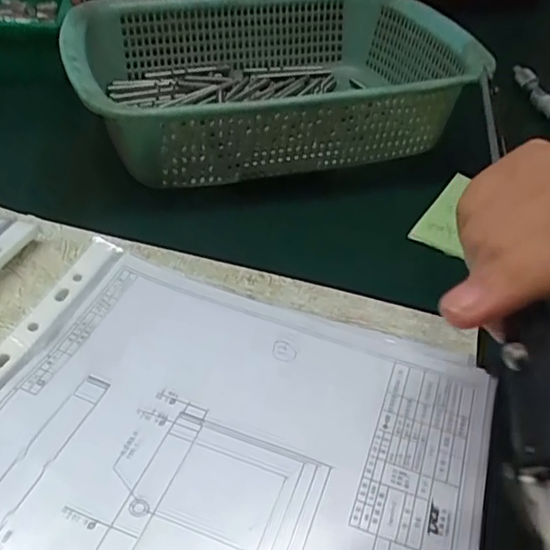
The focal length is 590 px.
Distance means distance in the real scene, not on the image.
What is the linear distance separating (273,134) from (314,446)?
215 mm

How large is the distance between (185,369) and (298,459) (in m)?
0.07

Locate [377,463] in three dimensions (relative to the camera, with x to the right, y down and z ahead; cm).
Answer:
(4.5, 8.3, 25.9)

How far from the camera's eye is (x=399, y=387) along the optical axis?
291mm

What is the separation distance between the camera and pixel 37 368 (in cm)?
27.7

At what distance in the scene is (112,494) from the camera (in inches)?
9.32

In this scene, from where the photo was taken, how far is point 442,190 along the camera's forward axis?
1.500 ft

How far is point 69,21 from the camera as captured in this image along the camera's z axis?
1.405ft

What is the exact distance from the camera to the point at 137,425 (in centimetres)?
26.3

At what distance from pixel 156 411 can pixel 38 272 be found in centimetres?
12.3

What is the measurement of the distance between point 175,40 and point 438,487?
414mm

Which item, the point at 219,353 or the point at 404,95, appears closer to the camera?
the point at 219,353

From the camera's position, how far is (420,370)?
29.9cm

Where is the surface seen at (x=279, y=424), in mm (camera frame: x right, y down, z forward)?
(2, 68, 269)

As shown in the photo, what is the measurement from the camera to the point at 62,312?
305 millimetres

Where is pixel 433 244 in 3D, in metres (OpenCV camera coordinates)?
(0.106, -0.020, 0.397)

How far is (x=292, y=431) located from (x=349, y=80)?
363 millimetres

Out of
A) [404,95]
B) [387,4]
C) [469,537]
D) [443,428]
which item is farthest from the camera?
[387,4]

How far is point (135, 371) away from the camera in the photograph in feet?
0.93

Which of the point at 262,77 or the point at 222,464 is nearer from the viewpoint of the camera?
the point at 222,464

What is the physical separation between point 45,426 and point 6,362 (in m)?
0.04

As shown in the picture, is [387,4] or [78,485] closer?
[78,485]

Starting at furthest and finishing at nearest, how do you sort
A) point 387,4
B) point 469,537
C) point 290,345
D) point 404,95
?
point 387,4 → point 404,95 → point 290,345 → point 469,537
